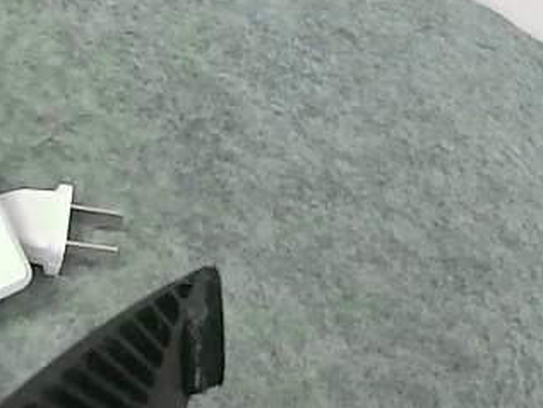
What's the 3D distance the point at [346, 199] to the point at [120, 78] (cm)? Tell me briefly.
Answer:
Taking depth into account, the point at [346, 199] and the point at [120, 78] are 9.6 cm apart.
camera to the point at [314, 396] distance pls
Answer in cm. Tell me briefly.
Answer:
The point at [314, 396] lies at roughly 23.1 cm from the camera.
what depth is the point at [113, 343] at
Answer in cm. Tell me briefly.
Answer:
The distance between the lens and the point at [113, 343] is 10.6 cm.
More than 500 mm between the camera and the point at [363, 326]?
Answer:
no
